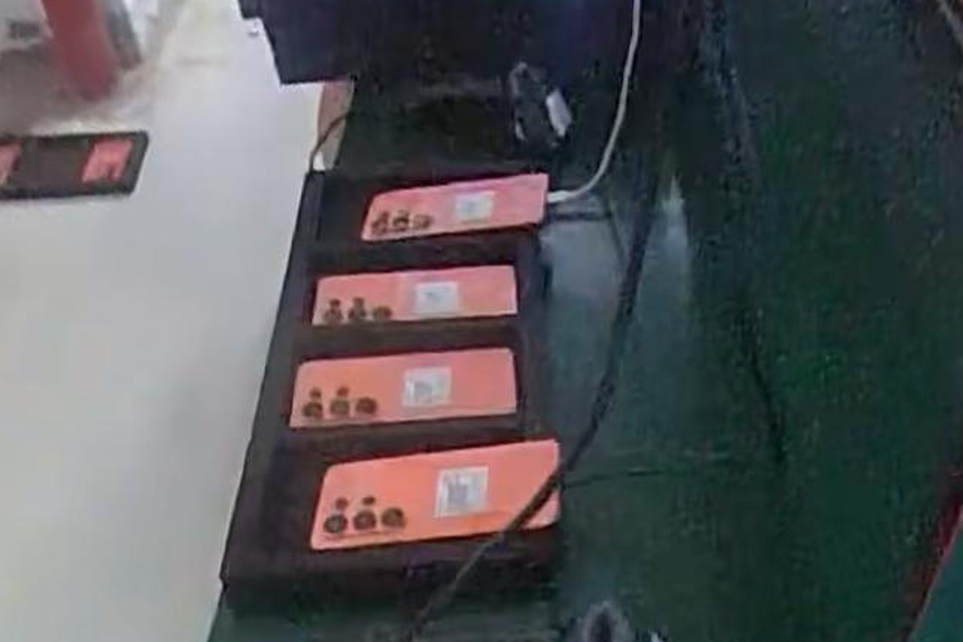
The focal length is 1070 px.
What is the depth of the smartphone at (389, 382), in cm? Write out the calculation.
Edges: (292, 397), (516, 382)
Actual size across the view: about 17.5 cm
Size in pixels = sqrt((516 - 292)^2 + (397 - 382)^2) = 225 px
Distance = focal length * actual size / size in pixels = 1070 * 17.5 / 225 = 83.2 cm
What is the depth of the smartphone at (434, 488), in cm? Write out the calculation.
Edges: (314, 509), (542, 483)
Actual size across the view: about 15.9 cm
Size in pixels = sqrt((542 - 314)^2 + (509 - 483)^2) = 229 px
Distance = focal length * actual size / size in pixels = 1070 * 15.9 / 229 = 74.3 cm
